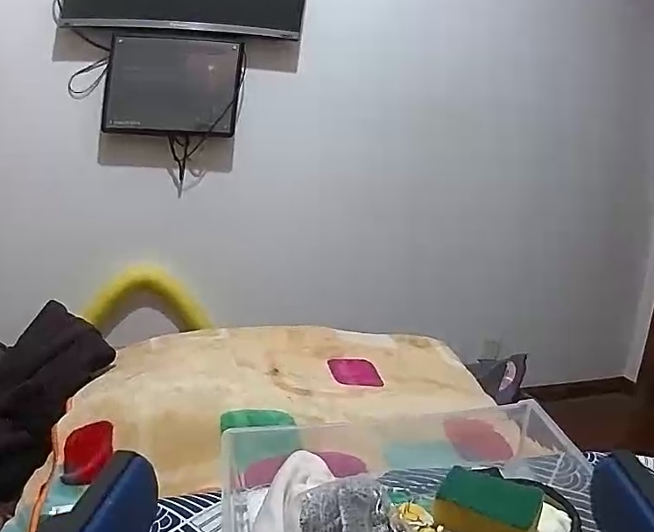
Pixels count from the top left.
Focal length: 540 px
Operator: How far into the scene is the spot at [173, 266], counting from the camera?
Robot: It's 1.643 meters away.
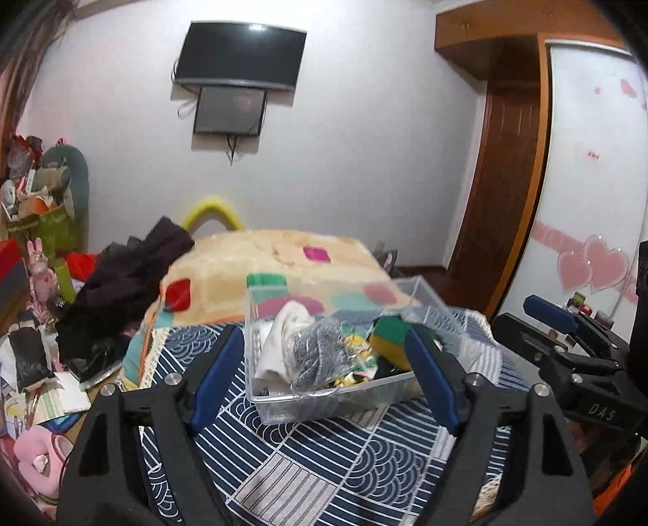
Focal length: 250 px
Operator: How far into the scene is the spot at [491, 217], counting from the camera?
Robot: It's 1.822 meters away.
